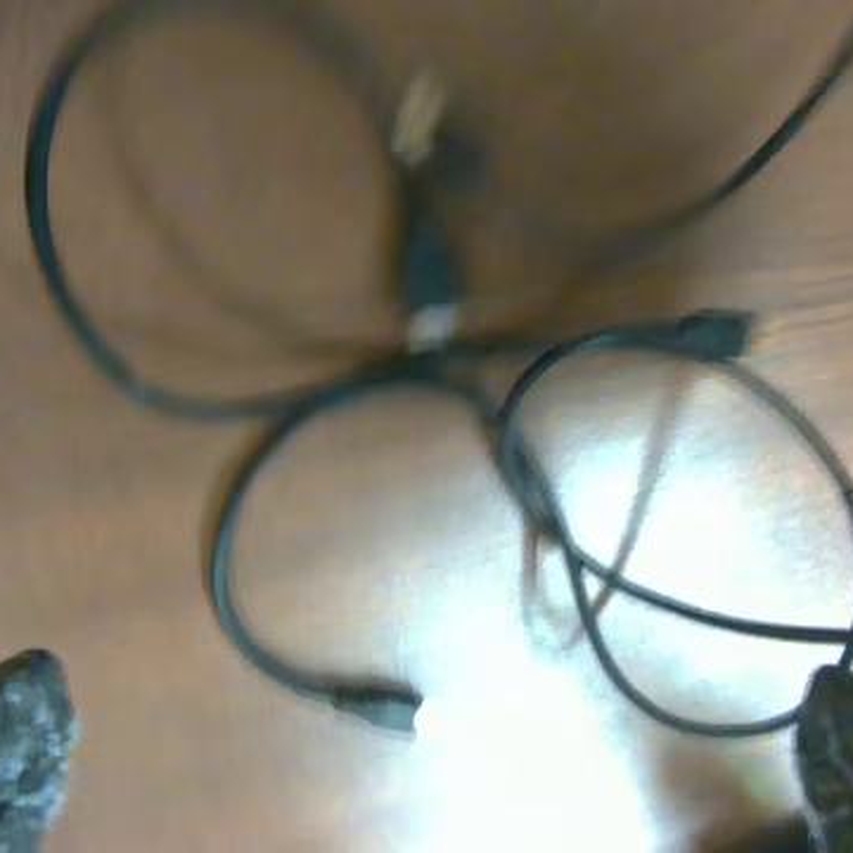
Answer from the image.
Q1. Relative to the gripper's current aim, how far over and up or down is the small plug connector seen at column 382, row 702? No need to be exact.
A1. 1 inch left; 7 inches down

